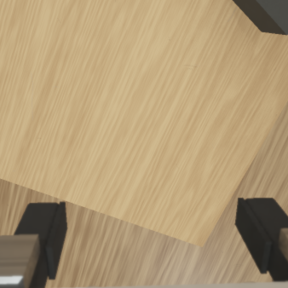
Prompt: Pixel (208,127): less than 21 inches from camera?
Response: Yes

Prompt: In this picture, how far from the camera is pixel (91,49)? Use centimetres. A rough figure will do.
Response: Somewhere near 23 centimetres.

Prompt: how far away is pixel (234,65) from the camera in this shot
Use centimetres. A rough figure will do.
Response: Close to 24 centimetres.

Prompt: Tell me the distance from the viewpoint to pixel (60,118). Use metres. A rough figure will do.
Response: Around 0.24 metres.

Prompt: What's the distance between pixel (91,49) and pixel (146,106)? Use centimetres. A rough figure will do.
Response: I get 6 centimetres.

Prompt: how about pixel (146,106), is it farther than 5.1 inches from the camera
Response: Yes

